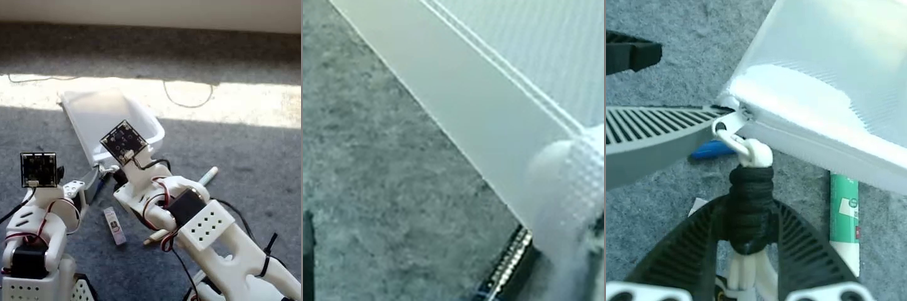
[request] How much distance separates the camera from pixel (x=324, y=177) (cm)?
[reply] 22.4
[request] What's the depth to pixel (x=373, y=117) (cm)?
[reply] 23.8
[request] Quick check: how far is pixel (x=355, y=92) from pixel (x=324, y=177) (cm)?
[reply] 3.5
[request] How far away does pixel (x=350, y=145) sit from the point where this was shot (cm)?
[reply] 23.1
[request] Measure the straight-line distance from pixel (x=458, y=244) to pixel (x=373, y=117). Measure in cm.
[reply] 5.2
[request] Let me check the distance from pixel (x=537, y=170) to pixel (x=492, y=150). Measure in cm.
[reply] 1.5
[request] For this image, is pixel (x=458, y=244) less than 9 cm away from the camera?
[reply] no
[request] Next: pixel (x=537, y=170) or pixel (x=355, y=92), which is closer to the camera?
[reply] pixel (x=537, y=170)
